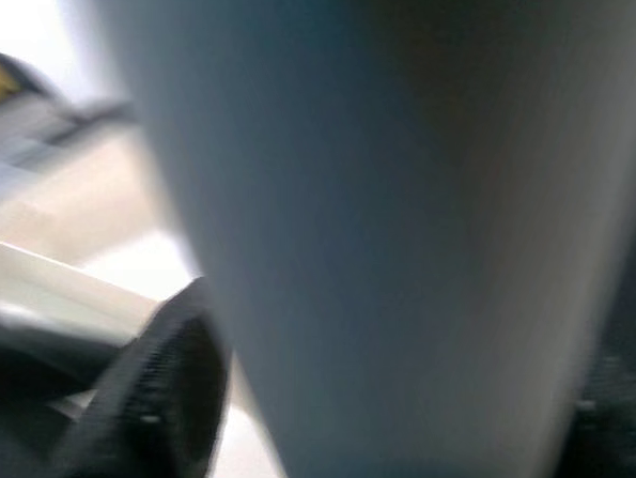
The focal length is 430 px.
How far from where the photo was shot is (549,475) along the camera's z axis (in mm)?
64

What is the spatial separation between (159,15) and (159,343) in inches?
1.83

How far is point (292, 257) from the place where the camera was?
53mm

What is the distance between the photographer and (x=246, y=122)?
4.6 cm

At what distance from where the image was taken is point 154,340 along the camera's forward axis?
0.068 meters

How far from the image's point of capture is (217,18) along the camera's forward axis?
42 mm

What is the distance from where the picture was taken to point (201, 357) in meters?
0.072

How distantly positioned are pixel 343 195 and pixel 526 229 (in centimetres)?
2.2

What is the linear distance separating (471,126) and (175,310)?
5.5cm

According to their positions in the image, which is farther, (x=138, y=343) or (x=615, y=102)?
(x=138, y=343)

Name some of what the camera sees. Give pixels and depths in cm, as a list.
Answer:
- leg [376,224]: 4.9 cm

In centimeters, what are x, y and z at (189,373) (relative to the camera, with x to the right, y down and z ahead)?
(-2.1, 2.2, 6.9)

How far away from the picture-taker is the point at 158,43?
0.048 m

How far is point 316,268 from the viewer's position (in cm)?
5.3

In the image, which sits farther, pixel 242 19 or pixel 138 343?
pixel 138 343

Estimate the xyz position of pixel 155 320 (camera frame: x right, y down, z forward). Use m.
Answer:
(-0.028, 0.014, 0.073)
